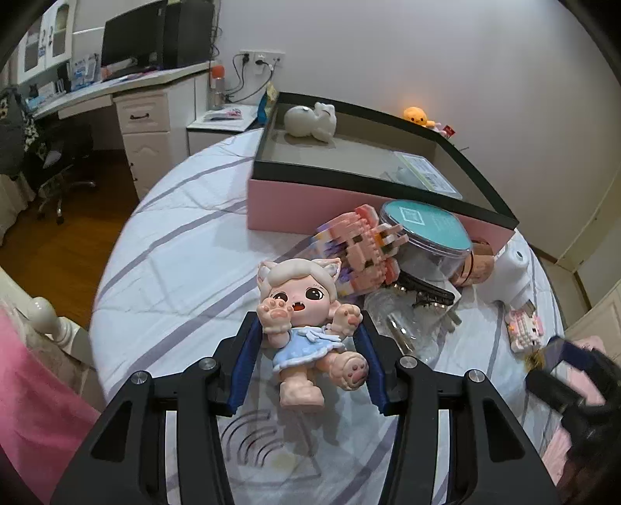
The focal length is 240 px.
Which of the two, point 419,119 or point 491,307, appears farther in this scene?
point 419,119

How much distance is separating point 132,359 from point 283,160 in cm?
23.7

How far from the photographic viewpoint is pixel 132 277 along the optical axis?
13.2cm

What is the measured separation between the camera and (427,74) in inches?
35.04

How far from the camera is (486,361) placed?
13.7 cm

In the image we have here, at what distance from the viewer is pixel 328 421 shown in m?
0.10

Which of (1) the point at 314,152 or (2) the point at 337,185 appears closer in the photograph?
(2) the point at 337,185

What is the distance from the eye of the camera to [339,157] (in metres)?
0.28

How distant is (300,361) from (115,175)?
1899 mm

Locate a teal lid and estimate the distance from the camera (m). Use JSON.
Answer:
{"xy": [427, 237], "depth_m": 0.131}

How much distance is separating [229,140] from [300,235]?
7.40 inches

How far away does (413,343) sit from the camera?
0.408 feet

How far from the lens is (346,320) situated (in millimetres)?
99

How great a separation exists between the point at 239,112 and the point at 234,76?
0.28 metres

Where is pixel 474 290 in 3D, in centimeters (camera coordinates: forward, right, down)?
(18.6, 16.3, 3.4)

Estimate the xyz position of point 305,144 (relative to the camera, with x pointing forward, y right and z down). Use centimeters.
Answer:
(29.0, 0.1, -14.5)

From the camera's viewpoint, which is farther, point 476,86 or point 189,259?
point 476,86

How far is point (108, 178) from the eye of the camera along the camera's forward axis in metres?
1.22

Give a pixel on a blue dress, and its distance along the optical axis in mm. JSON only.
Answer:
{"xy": [308, 347], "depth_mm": 93}
